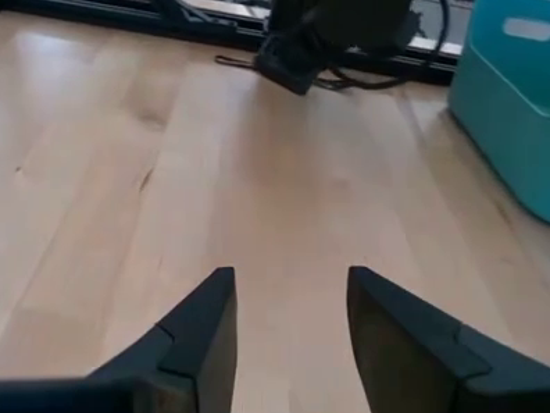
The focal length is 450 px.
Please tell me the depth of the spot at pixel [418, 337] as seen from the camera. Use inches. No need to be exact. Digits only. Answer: 3
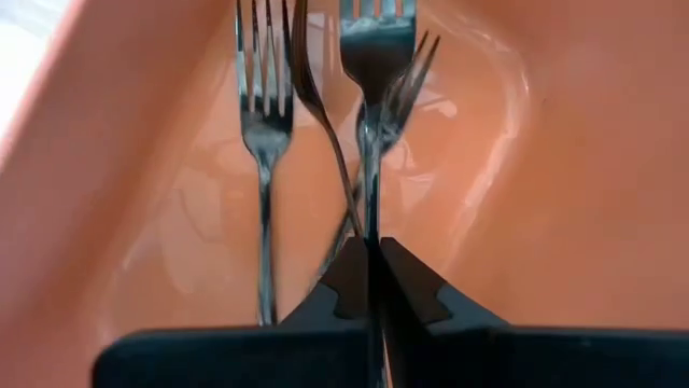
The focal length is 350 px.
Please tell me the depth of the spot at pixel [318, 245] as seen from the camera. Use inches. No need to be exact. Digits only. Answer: 7
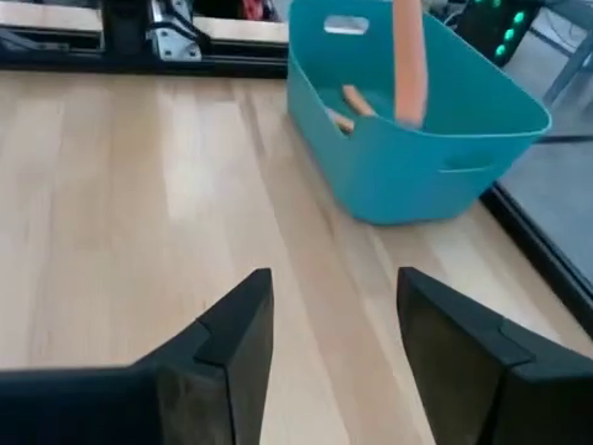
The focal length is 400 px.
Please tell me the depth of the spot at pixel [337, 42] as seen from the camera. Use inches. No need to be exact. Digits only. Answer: 20
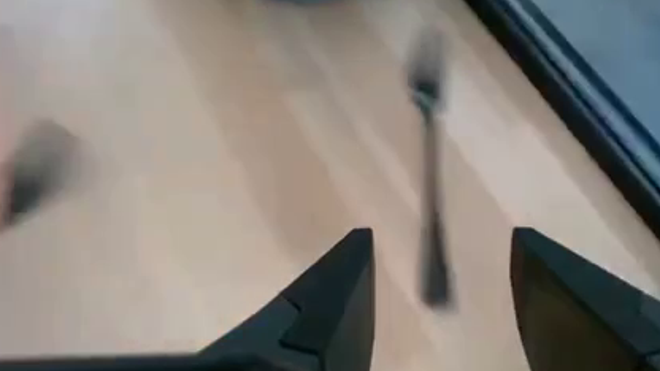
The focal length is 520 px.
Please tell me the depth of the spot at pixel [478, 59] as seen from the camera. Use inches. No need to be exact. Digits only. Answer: 16
